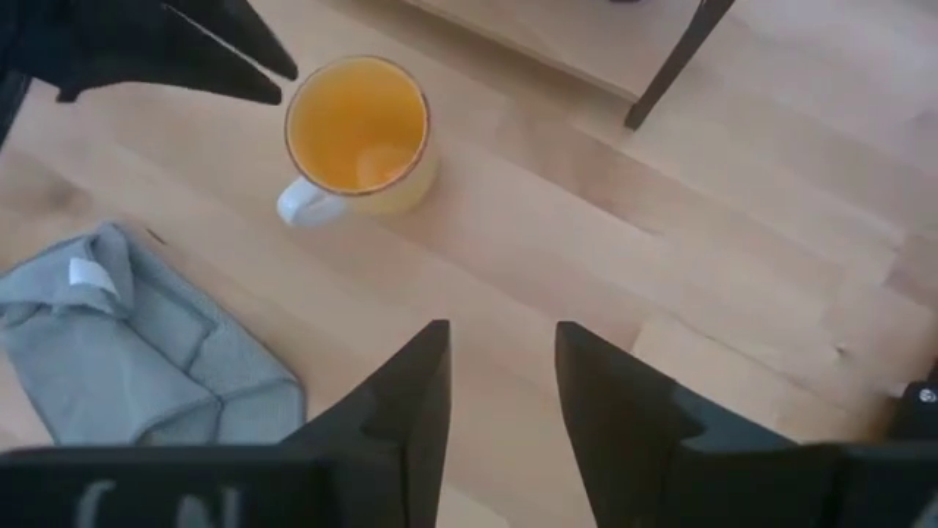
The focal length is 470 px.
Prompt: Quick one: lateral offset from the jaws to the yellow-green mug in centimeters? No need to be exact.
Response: Left: 9 centimeters.

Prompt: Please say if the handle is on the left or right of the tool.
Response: Left.

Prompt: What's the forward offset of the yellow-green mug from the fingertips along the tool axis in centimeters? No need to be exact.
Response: 28 centimeters.

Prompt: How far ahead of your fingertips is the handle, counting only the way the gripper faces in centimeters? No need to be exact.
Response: 20 centimeters.

